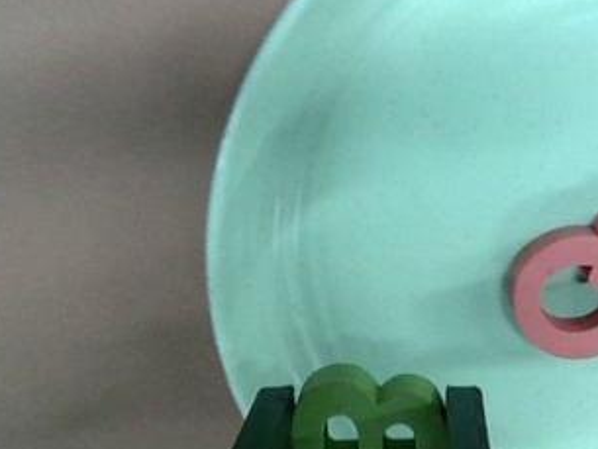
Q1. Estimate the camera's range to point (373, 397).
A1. Close to 15.4 cm.

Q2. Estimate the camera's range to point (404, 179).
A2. Close to 18.2 cm.

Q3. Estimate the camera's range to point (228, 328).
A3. Close to 17.8 cm.

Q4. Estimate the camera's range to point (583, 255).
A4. Close to 17.4 cm.

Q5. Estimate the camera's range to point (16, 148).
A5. Close to 20.3 cm.

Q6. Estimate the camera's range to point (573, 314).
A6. Close to 18.4 cm.

